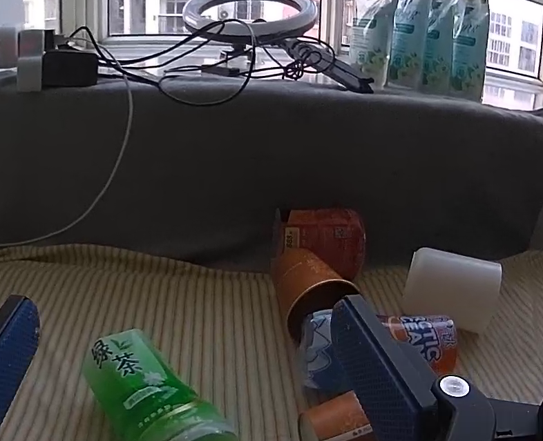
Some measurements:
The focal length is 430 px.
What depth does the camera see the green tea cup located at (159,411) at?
Around 8.9 inches

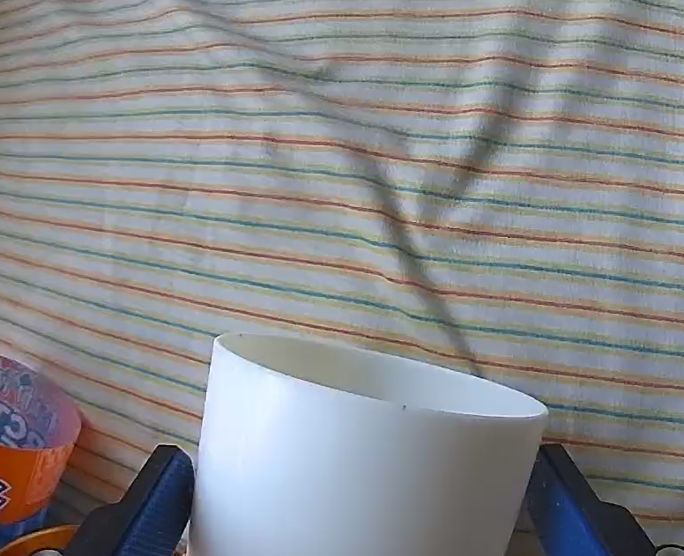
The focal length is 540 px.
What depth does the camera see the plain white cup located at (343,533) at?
Around 3.1 inches

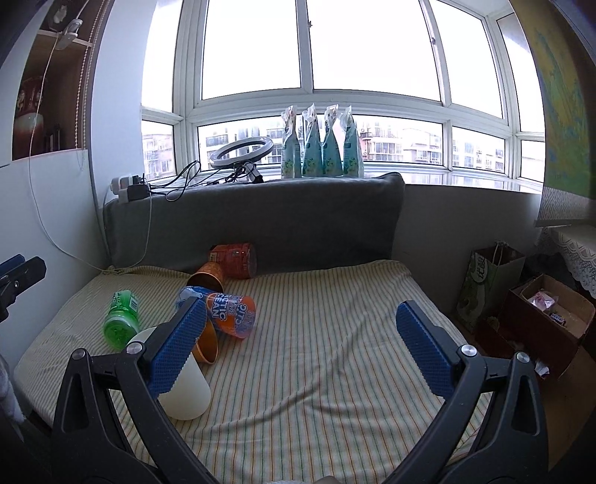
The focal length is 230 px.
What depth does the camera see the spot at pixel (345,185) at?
Around 19.7 inches

